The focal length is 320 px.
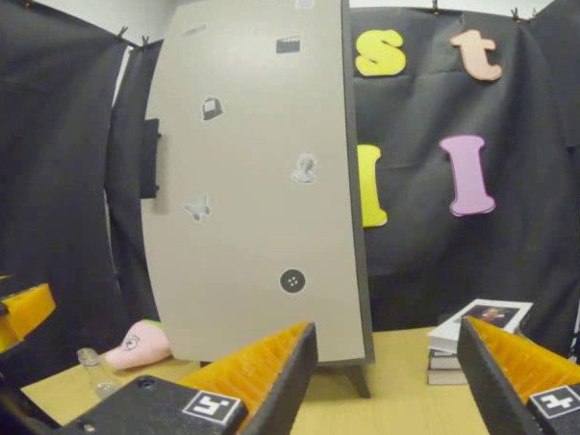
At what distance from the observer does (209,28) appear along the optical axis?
0.489m

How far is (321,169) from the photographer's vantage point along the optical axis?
45.4 centimetres

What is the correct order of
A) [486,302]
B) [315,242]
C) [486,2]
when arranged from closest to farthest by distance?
[315,242]
[486,302]
[486,2]

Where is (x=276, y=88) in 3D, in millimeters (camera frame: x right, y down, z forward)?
(-33, -236, 464)

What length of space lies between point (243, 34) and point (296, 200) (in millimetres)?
370

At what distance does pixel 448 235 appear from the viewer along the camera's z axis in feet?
2.752

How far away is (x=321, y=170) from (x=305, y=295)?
0.216 metres

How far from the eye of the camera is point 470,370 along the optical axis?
0.339ft

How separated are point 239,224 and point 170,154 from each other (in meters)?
0.182

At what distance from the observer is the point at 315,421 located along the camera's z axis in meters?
0.444

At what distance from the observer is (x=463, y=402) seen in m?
0.400

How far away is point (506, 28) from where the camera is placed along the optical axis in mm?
778

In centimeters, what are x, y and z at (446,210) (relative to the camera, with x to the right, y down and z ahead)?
(47.1, -2.3, 84.0)

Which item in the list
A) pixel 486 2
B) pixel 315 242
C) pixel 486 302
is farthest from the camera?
pixel 486 2

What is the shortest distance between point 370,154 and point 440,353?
686 mm

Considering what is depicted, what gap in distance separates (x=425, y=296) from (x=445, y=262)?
0.465 ft

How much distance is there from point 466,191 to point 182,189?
785 millimetres

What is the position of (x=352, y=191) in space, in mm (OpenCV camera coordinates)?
(93, -43, 450)

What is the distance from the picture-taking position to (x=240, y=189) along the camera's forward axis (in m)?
0.468

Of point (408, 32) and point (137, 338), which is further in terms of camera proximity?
point (408, 32)

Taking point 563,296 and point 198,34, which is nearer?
point 198,34

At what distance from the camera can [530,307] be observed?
524 mm
